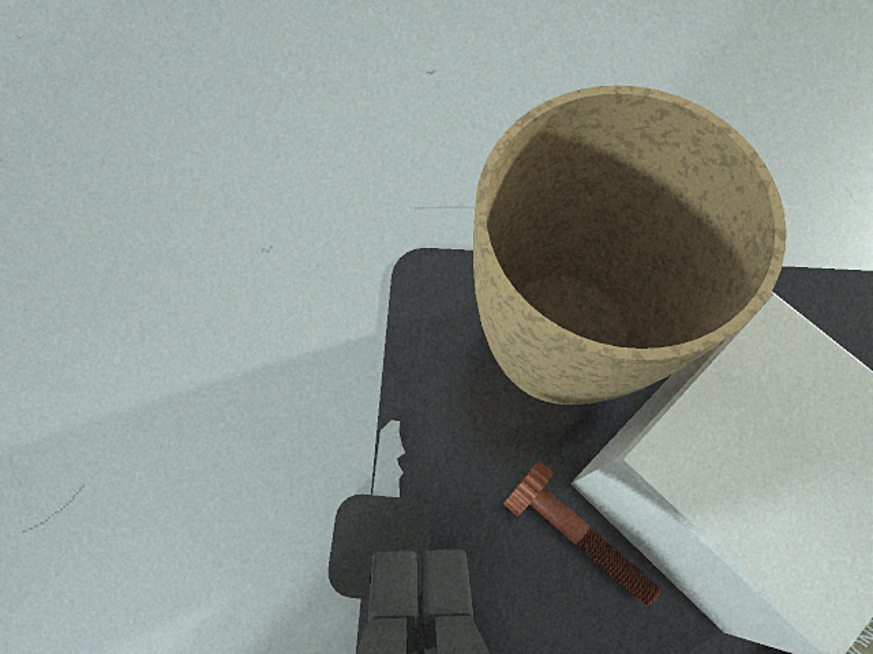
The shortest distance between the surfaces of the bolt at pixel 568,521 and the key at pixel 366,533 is 1.9 cm.
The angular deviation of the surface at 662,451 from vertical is 90 degrees.
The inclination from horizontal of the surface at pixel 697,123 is 88 degrees.
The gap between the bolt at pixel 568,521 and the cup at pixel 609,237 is 1.5 cm.
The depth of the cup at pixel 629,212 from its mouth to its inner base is 6.8 cm.
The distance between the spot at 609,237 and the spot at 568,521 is 7.1 cm.
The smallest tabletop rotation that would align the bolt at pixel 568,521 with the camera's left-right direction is 42 degrees.
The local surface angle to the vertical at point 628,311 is 14 degrees.
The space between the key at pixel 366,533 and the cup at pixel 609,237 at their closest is 3.1 cm.
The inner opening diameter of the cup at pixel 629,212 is 5.0 cm.
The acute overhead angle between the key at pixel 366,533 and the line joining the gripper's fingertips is 83 degrees.
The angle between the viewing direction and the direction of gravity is 19 degrees.
